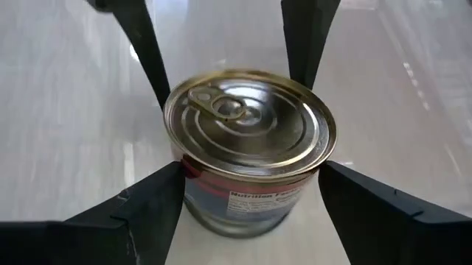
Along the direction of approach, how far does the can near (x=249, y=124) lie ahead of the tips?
10 millimetres
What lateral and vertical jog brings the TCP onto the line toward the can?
4 millimetres to the left, 20 millimetres up
